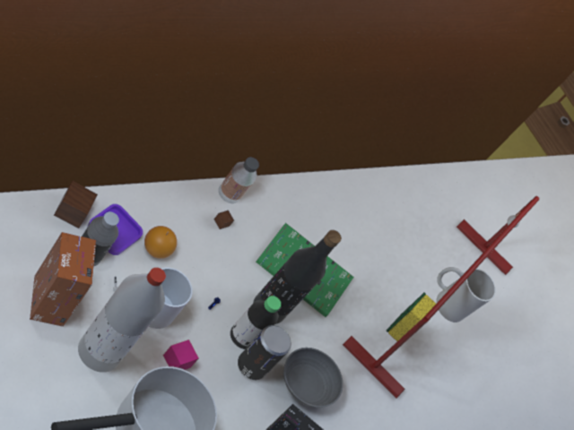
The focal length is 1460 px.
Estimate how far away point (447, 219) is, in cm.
340.8
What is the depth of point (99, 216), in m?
2.965
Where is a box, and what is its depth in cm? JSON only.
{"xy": [63, 279], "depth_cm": 266.9}
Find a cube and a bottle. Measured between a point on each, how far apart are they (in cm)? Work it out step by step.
Cube: pixel (75, 204), depth ≈ 290.2 cm
Bottle: pixel (239, 180), depth ≈ 308.6 cm
Offset in the image plane ≈ 32.2 cm
Depth offset = 308.6 − 290.2 = 18.4 cm
Total distance = √(offset in the image plane² + depth offset²) = √(32.2² + 18.4²) = 37.1 cm
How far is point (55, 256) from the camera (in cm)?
271.6
